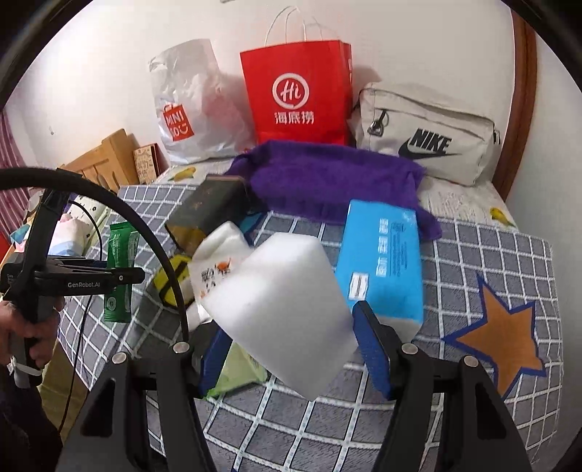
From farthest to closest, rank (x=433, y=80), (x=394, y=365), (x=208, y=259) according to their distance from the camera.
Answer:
(x=433, y=80) > (x=208, y=259) > (x=394, y=365)

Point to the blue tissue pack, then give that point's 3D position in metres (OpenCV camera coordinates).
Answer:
(382, 269), at (0.080, 0.020, 0.195)

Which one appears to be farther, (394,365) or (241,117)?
(241,117)

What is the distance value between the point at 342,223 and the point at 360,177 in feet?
0.472

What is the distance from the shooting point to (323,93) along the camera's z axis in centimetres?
38.3

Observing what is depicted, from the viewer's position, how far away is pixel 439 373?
0.060 metres

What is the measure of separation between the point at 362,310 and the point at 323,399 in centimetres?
13.0

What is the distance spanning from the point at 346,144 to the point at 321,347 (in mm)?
474

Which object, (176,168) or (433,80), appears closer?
(433,80)

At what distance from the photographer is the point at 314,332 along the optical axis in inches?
3.83

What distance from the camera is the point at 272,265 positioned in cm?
8.7

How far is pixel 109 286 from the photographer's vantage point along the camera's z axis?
0.149 metres

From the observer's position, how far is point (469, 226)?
0.281m

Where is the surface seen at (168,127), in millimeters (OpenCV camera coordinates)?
(-325, -306, 448)

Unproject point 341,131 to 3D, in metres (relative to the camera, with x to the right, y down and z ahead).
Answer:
(0.100, -0.254, 0.442)

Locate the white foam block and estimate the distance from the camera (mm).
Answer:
(284, 309), 87 mm

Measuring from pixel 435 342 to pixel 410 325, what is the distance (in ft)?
0.212

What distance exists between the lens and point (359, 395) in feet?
0.555

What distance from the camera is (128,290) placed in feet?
0.668
